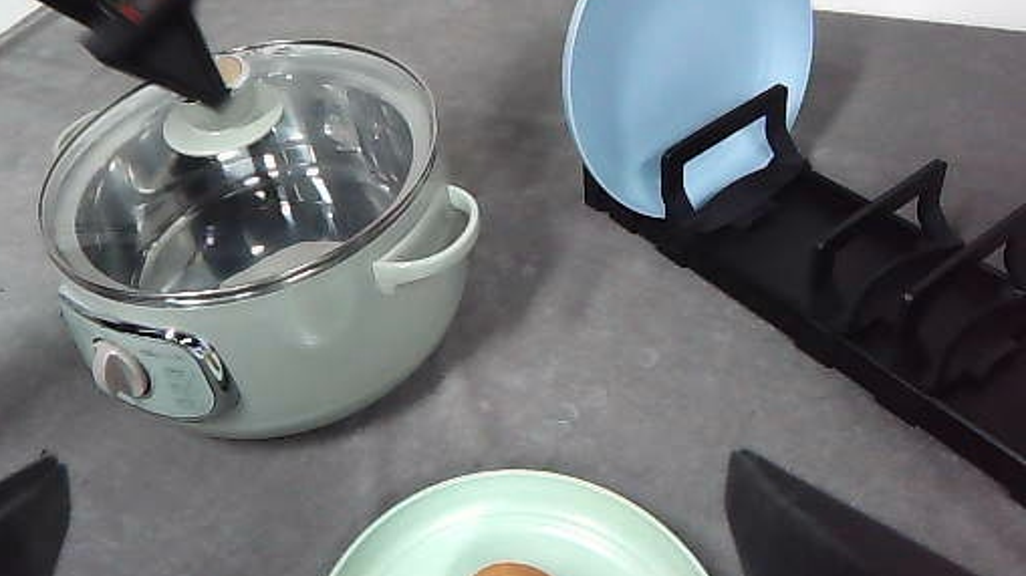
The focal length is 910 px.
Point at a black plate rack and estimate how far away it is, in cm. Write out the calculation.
Pixel: (871, 258)
Endpoints: (800, 344), (922, 167)
Apparent size = sqrt((922 - 800)**2 + (344 - 167)**2) = 215 px
True size ~ 12.0 cm
Depth = focal length * true size / apparent size = 910 * 12.0 / 215 = 50.8 cm
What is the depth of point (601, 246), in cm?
62.8
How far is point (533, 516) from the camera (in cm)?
48.1
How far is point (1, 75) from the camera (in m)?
0.956
